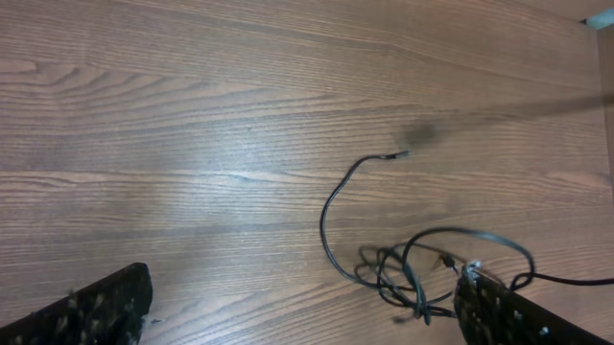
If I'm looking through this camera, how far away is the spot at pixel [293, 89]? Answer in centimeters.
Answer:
46.4 cm
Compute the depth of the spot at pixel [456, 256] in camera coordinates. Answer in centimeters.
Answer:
55.7 cm
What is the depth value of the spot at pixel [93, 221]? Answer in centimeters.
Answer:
35.7 cm
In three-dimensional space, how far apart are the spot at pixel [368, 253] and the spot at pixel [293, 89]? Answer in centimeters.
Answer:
27.8 cm
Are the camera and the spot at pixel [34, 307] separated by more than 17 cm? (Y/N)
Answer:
Y
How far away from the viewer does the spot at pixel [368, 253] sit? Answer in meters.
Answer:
0.490 m
